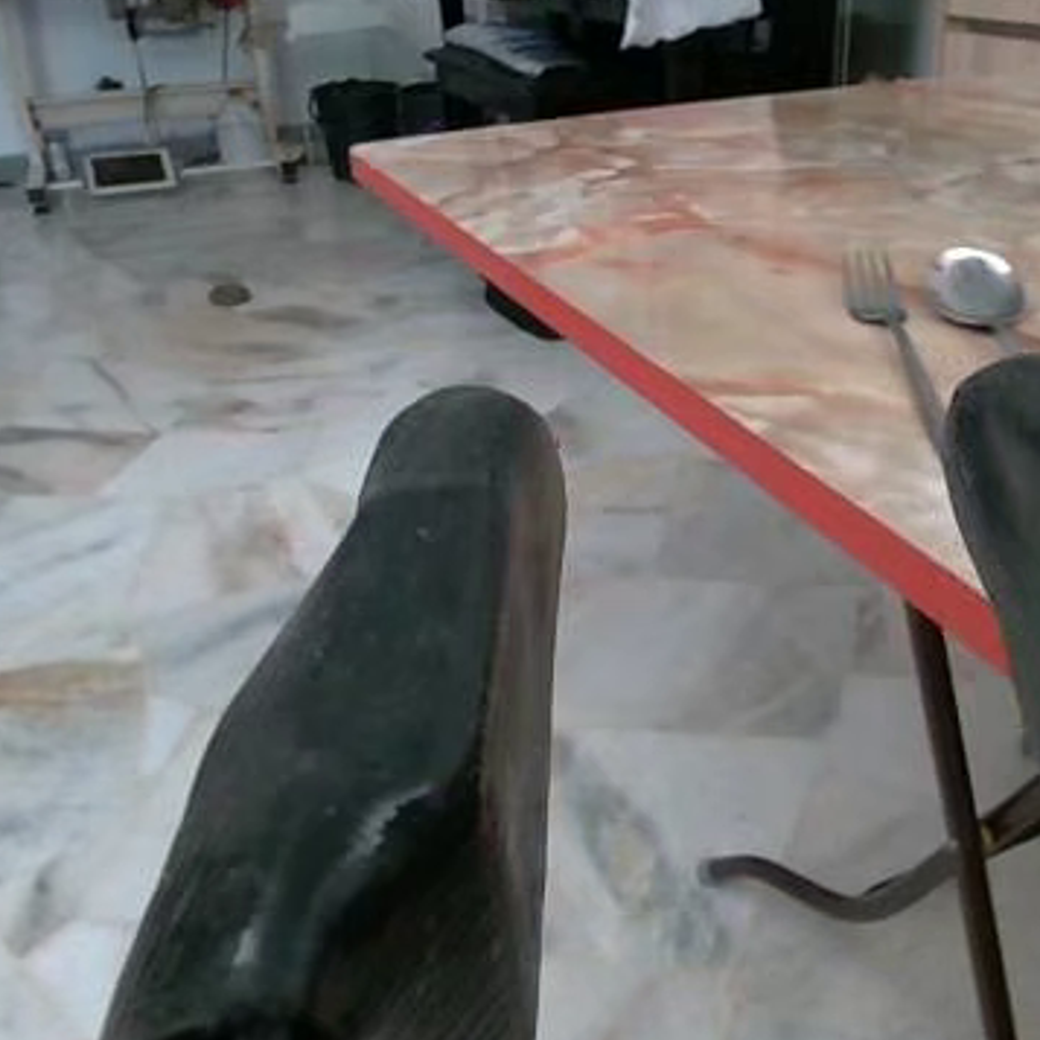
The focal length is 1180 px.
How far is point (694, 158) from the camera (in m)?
0.776
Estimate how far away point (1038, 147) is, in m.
0.802
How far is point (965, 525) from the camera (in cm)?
10.6
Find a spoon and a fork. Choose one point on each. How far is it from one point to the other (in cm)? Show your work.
Spoon: pixel (977, 284), depth: about 48.2 cm
Fork: pixel (872, 298), depth: about 50.8 cm
Offset across the image: about 3.8 cm
Depth offset = 50.8 - 48.2 = 2.6 cm
Distance = sqrt(offset across the image^2 + depth offset^2) = sqrt(3.8^2 + 2.6^2) = 4.6 cm
